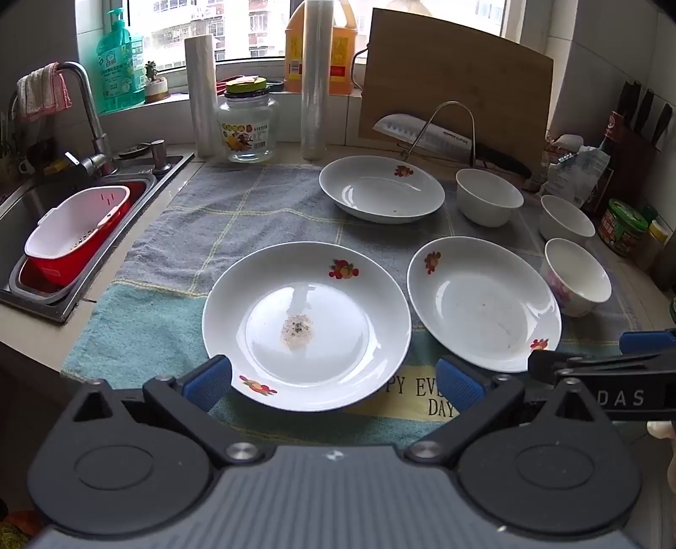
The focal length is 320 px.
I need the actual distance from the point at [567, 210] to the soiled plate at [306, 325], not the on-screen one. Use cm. approx 47.8 centimeters
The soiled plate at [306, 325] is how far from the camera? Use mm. 289 millimeters from the camera.
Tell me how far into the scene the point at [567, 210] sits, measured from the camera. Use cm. That's 42.2 centimeters.
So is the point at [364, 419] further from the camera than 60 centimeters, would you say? No
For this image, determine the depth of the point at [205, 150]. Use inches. 21.5 inches.
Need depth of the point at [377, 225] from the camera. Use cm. 41.1 centimeters, roughly.
